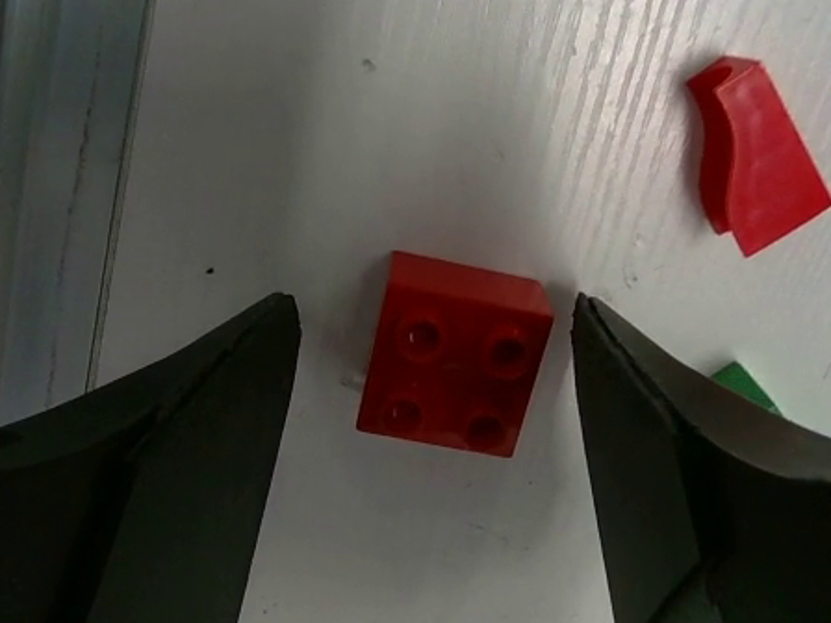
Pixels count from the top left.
Along the direction of approach, how far does the red arched lego at (x=763, y=188) lie ahead of the tips (cm)? Just the number.
=> 0.9
Is the robot's tool lined up with the red arched lego at (x=763, y=188), allowing 4cm of error?
=> no
